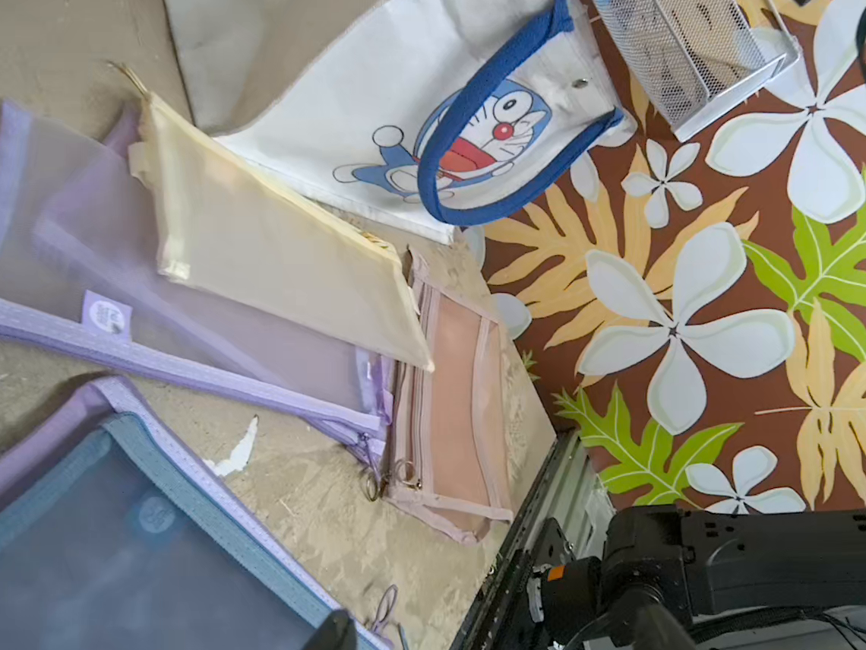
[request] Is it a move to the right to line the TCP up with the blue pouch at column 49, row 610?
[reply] nope
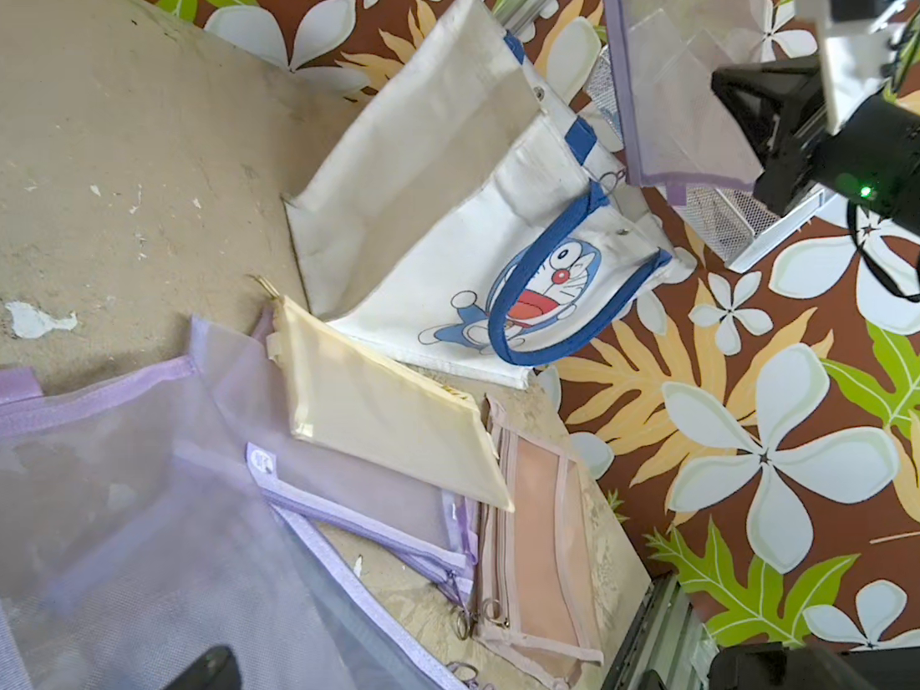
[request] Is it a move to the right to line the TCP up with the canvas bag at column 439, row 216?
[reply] nope
